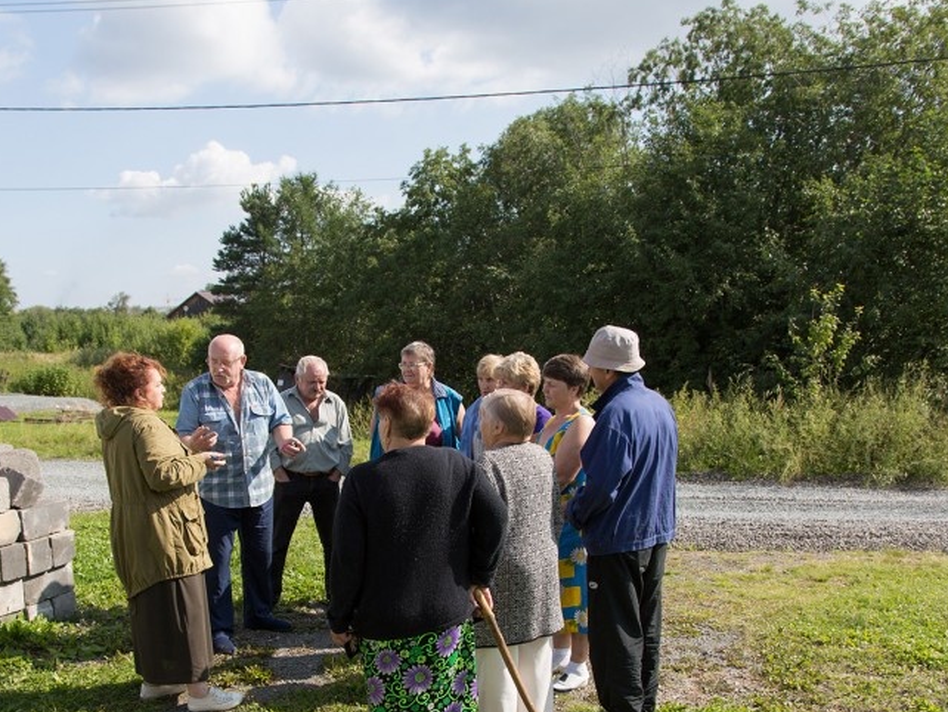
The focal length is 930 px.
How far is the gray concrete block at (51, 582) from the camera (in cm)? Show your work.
Edge pixels: (23, 594), (74, 577)
Real size ≈ 37.9 cm
Apparent size = sqrt((74 - 23)^2 + (594 - 577)^2) = 54 px
Distance = focal length * real size / apparent size = 930 * 37.9 / 54 = 652.7 cm
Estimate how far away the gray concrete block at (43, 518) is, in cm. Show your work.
Edge pixels: (21, 526), (68, 510)
Real size ≈ 34.9 cm
Apparent size = sqrt((68 - 21)^2 + (526 - 510)^2) = 50 px
Distance = focal length * real size / apparent size = 930 * 34.9 / 50 = 649.1 cm
